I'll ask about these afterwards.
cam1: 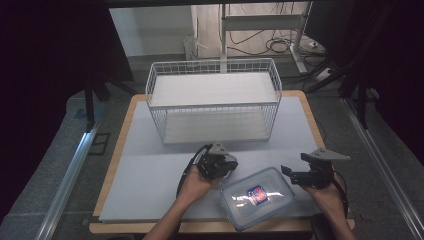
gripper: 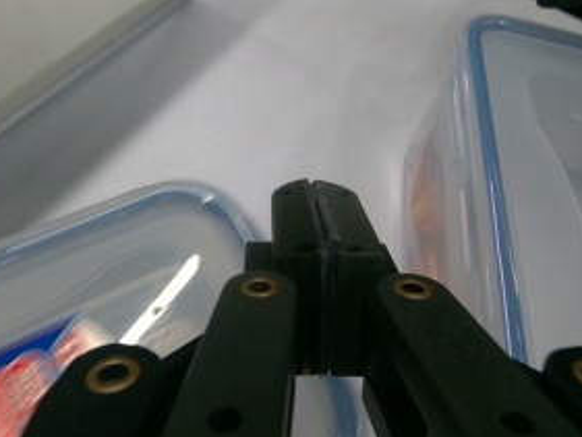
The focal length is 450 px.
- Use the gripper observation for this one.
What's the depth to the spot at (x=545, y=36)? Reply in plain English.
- Roughly 17.2 centimetres from the viewpoint.
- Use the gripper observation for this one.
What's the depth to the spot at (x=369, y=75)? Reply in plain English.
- 25.0 centimetres.
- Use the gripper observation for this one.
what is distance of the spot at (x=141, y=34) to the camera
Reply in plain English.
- About 23.1 centimetres.
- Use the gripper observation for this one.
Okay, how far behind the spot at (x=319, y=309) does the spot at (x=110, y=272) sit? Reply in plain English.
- Roughly 7.9 centimetres farther from the camera.
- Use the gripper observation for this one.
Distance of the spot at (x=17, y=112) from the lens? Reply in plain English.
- I'd say 18.4 centimetres.
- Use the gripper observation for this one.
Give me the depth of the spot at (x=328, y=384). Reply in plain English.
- 15.7 centimetres.
